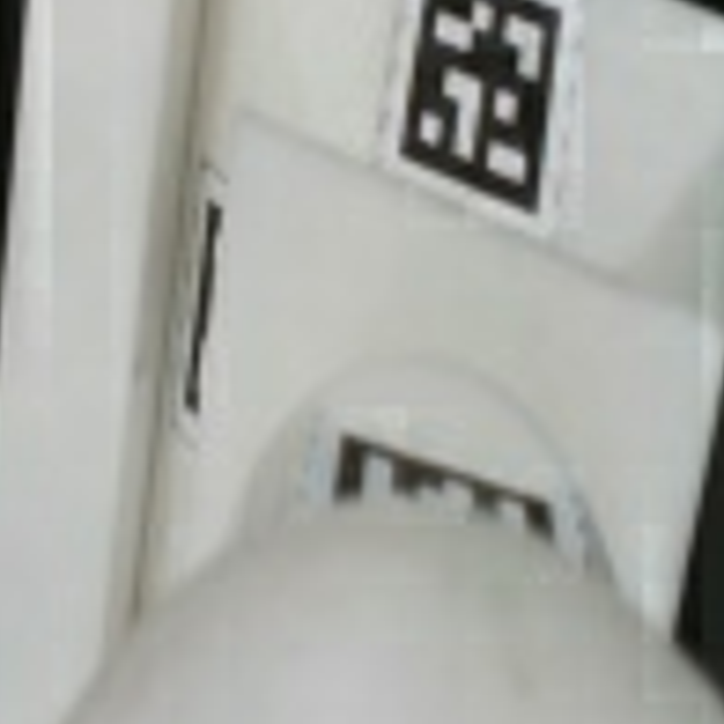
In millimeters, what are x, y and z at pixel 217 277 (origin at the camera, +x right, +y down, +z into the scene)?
(-16, -5, 131)

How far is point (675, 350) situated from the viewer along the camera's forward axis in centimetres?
12.8

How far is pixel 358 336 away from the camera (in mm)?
131

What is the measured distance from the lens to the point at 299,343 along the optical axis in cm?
13.1

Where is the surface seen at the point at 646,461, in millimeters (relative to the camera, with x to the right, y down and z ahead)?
(31, 6, 129)

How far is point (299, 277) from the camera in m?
0.131

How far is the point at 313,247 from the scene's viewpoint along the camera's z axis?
130 mm

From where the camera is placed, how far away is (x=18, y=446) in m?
0.172

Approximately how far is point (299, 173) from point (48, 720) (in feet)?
0.254

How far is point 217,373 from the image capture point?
132mm

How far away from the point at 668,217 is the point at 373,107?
4.3cm

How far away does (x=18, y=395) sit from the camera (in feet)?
0.559

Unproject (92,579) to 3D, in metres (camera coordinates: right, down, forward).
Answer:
(-0.041, 0.019, 0.175)

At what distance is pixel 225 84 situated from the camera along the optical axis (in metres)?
0.178

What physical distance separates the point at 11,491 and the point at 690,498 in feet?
0.324

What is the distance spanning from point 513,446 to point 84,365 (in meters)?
0.079
